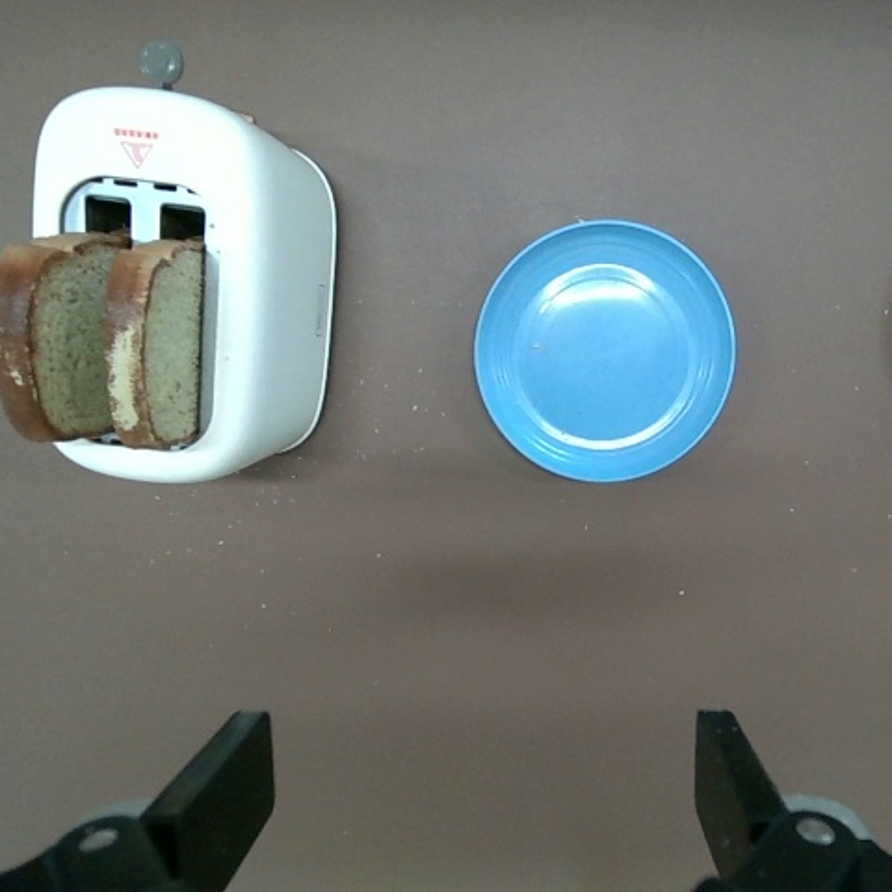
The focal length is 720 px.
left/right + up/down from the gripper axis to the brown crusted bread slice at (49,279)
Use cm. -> 22.2 cm to the left, then 13.0 cm up
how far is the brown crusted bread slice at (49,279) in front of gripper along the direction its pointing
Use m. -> 0.189 m
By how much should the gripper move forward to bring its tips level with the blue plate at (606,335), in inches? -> 16.2 in
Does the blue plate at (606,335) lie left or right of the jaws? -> right
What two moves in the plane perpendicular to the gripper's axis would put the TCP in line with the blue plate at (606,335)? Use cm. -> 6.7 cm to the right, then 11.9 cm up
